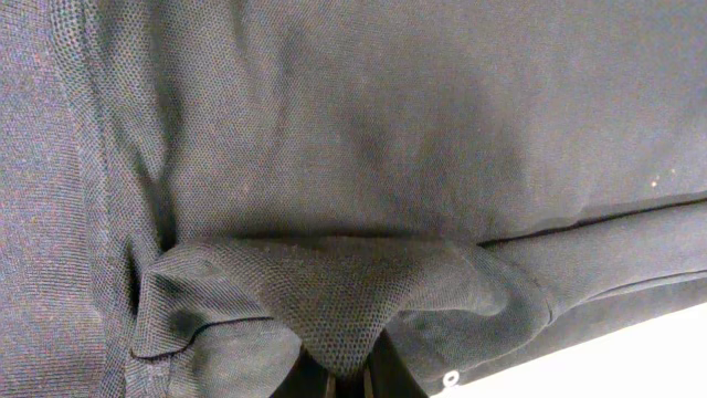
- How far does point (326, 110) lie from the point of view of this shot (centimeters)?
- 13.5 centimeters
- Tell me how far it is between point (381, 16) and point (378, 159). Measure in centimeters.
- 5.5 centimeters
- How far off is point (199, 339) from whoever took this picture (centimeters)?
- 13.0 centimeters
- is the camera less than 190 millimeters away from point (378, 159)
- yep
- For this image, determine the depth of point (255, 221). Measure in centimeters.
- 13.3 centimeters
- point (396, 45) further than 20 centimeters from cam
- nope
